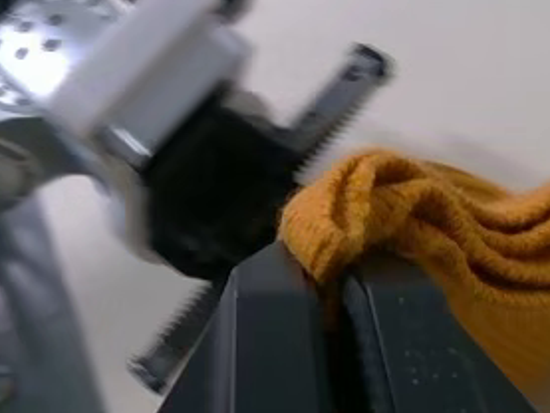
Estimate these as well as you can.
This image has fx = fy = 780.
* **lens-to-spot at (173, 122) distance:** 21.4cm
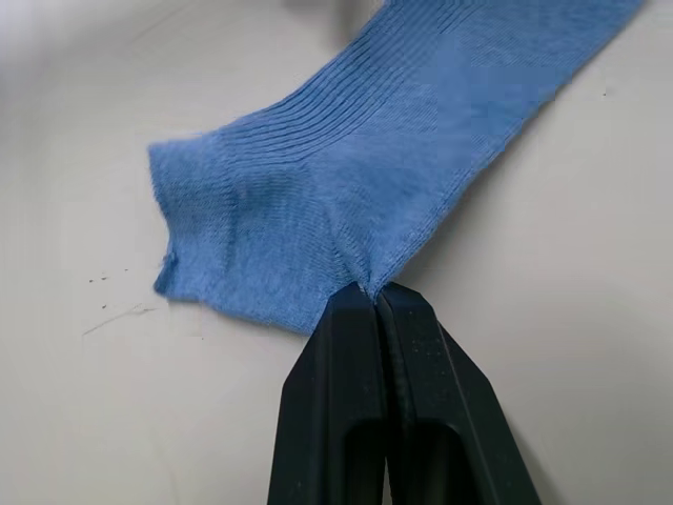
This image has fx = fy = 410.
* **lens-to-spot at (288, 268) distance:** 11.0cm
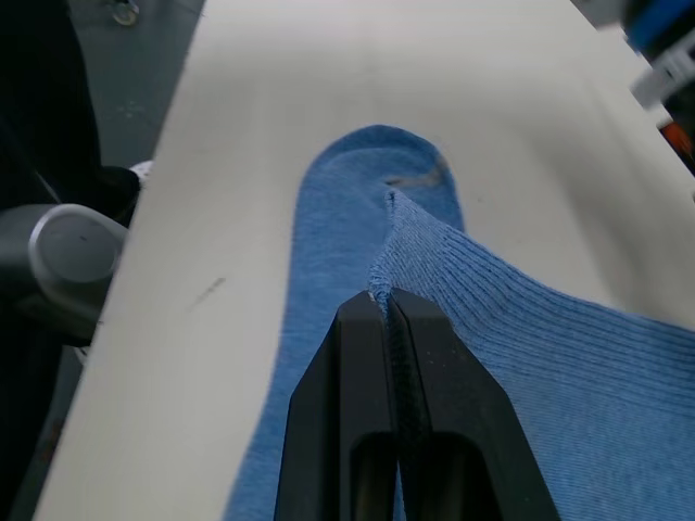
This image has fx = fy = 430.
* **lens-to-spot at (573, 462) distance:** 12.8cm
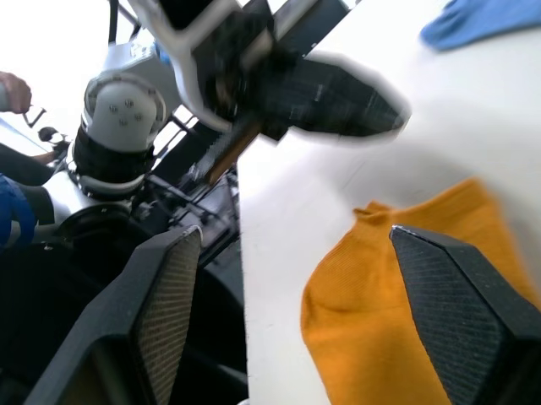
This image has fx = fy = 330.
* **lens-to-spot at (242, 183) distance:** 41.5cm
